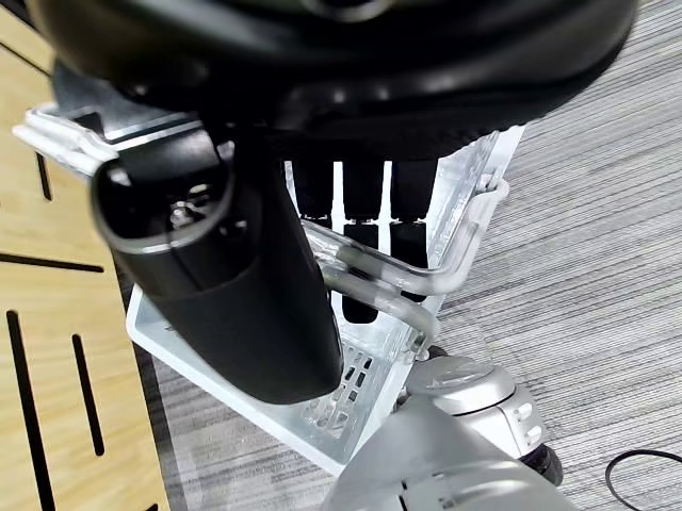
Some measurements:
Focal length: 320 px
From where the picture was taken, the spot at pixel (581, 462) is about 54cm away.
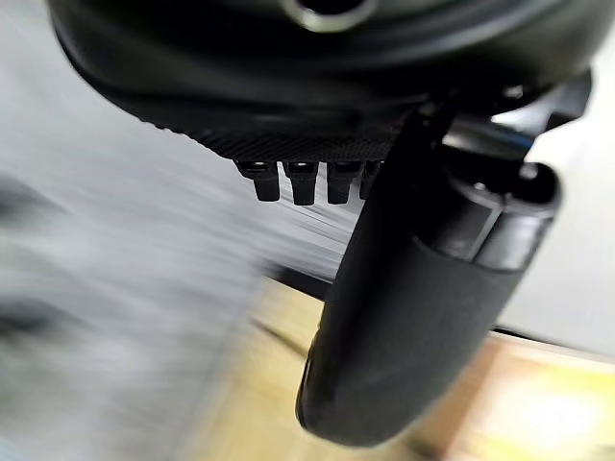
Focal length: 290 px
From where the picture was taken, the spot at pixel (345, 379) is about 7cm away.
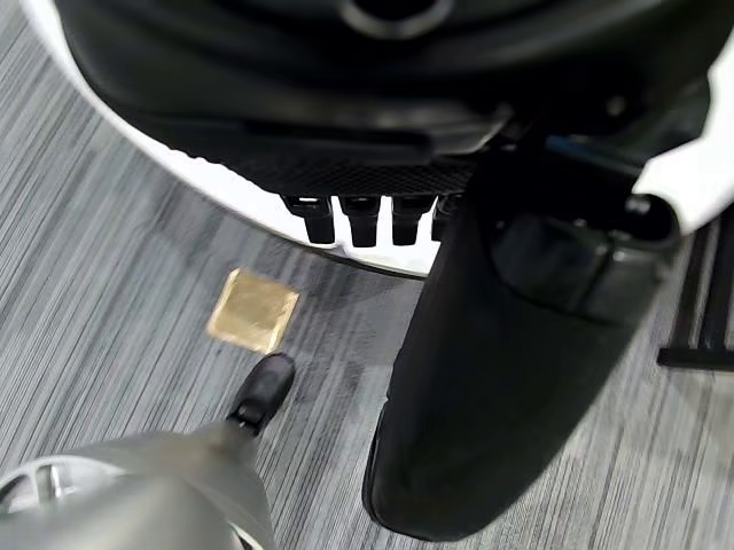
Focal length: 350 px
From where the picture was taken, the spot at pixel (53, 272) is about 58cm away.
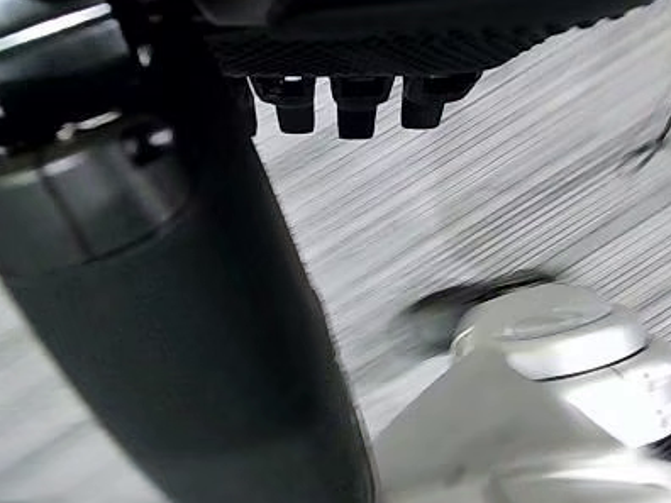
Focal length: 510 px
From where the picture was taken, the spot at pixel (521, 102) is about 61cm away.
